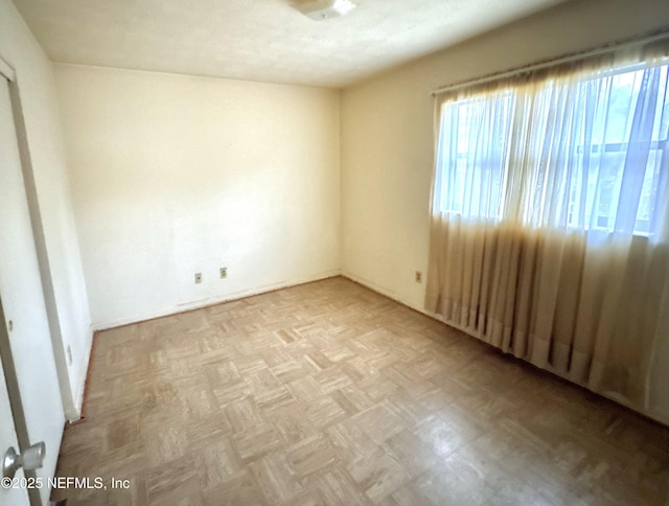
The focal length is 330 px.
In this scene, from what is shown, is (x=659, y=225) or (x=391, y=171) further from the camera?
(x=391, y=171)

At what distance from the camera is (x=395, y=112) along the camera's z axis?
3326 mm

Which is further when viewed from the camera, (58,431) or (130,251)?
(130,251)

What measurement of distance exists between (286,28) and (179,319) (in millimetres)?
2741

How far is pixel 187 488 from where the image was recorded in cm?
154

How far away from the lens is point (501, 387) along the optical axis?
2225 mm

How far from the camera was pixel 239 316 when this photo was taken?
3.39 meters

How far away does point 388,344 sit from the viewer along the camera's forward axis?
2.80 m

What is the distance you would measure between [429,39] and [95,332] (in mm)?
3764

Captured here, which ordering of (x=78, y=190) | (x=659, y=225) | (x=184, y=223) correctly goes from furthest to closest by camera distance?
(x=184, y=223), (x=78, y=190), (x=659, y=225)

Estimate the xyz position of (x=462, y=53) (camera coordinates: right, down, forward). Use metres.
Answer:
(1.02, -1.58, 2.62)

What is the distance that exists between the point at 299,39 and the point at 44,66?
1.85 meters

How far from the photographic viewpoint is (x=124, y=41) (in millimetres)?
2305

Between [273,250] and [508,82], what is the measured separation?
284 centimetres

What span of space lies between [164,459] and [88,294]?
2.03 m

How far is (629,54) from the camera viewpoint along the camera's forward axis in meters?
1.76

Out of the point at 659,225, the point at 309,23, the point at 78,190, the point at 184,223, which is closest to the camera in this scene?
the point at 659,225

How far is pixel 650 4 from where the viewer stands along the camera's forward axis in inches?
66.7

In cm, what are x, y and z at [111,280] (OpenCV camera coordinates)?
(-210, 26, 311)

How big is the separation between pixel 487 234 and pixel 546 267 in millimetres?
476

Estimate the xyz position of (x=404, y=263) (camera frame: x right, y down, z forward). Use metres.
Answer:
(0.74, 0.12, 3.53)

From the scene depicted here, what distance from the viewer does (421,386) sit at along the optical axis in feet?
7.39

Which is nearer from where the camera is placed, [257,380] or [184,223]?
[257,380]
